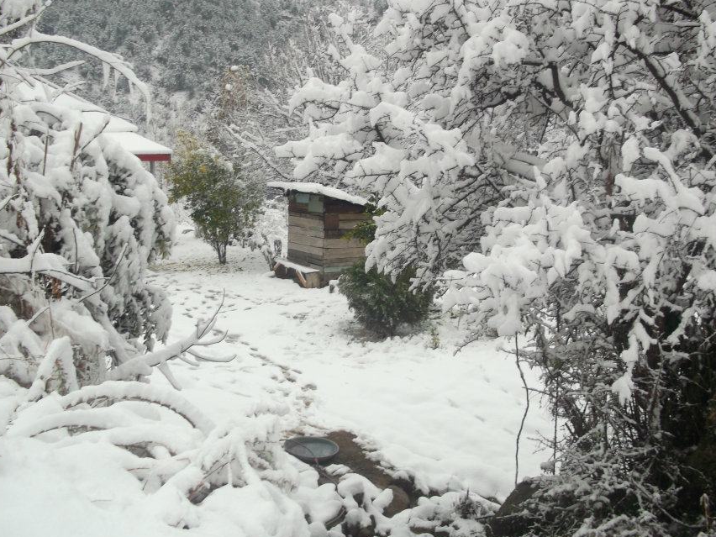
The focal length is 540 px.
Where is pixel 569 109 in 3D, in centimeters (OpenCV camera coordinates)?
(126, -95, 320)

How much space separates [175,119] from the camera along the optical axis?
32378 millimetres

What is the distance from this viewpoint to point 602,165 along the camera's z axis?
2761 millimetres

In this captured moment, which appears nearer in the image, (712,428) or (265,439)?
(265,439)

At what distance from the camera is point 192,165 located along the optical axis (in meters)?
13.4

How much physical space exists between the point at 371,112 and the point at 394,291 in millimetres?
5225

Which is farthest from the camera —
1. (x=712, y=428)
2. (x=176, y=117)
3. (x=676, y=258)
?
(x=176, y=117)

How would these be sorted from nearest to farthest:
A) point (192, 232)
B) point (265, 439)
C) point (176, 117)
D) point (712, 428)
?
1. point (265, 439)
2. point (712, 428)
3. point (192, 232)
4. point (176, 117)

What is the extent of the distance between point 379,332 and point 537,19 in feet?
19.3

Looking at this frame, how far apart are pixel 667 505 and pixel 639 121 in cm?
192

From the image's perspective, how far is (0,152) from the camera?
264 centimetres

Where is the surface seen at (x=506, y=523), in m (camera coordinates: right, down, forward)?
(0.94, 1.61, 3.44)

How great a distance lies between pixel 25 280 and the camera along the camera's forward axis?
2.56 metres

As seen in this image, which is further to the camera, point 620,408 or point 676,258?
point 620,408

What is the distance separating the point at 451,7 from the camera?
3.04 meters

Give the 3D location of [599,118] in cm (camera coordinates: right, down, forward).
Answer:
(112, -70, 250)

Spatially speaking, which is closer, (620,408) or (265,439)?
(265,439)

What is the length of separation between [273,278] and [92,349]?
31.3 ft

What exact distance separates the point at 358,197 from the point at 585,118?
28.3ft

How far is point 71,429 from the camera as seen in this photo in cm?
181

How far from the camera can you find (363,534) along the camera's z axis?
3.52 m

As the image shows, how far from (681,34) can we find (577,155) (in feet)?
3.63

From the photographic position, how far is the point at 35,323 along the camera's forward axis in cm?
257
